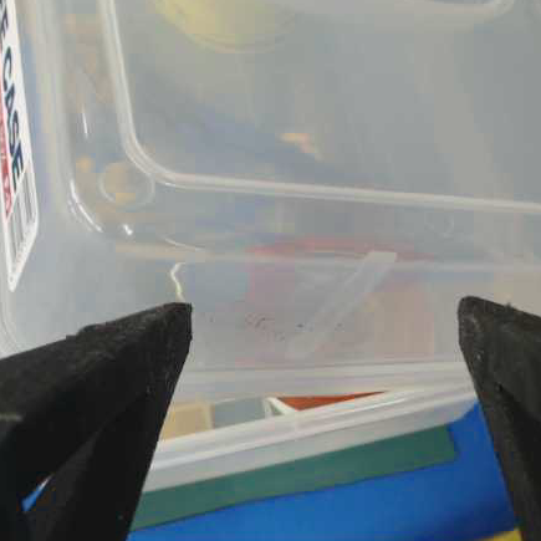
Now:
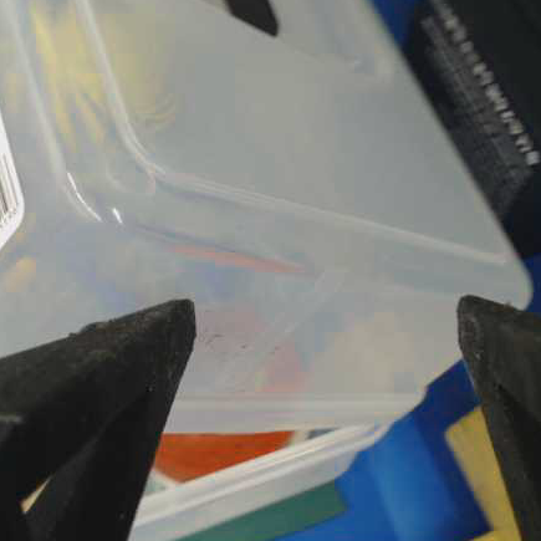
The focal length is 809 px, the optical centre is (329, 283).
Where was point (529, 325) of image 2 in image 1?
on the gripper
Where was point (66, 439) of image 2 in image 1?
on the gripper
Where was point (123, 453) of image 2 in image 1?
on the gripper
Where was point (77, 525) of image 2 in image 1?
on the gripper
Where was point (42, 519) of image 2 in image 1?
on the gripper
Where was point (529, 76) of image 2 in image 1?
out of view
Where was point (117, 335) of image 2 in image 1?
on the gripper
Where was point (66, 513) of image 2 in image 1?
on the gripper
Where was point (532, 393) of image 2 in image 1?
on the gripper
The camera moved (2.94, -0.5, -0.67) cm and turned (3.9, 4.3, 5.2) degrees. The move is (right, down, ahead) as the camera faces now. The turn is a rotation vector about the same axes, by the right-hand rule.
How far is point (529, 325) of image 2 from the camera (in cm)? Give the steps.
Match in image 1: it moves with the camera, so can't triangulate
Depth by eye ≈ 12.9 cm
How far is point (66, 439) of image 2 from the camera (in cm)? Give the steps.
Match in image 1: it moves with the camera, so can't triangulate
Depth by eye ≈ 9.7 cm
